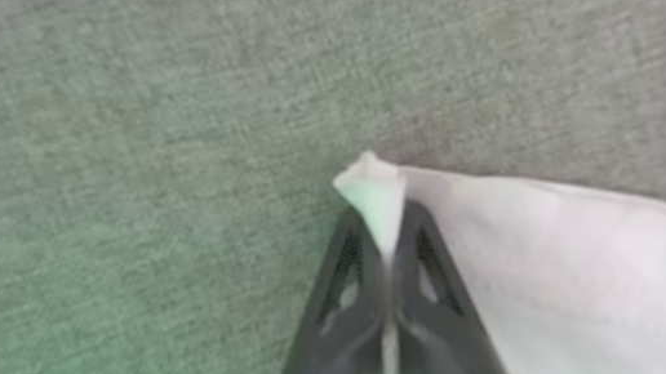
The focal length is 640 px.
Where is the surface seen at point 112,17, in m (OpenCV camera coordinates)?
(-0.030, -0.024, 0.089)

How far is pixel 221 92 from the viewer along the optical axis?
90 millimetres

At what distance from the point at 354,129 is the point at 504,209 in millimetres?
25

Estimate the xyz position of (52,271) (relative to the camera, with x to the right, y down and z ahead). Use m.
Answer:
(-0.039, 0.012, 0.095)

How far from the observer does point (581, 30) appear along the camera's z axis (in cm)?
8.8

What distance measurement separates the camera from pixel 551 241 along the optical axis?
0.302ft

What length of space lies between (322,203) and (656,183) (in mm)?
49

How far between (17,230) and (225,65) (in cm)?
3.7

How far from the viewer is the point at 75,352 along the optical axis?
0.097 m

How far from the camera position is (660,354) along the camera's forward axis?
9.4cm

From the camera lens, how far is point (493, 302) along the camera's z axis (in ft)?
0.314

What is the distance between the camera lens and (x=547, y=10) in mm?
88

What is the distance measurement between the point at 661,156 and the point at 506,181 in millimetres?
23

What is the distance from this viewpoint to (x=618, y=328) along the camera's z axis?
9.4 centimetres

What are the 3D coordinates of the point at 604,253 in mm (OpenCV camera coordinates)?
(40, 10, 91)

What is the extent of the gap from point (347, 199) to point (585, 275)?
3.7 cm

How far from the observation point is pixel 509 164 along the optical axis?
0.092 meters
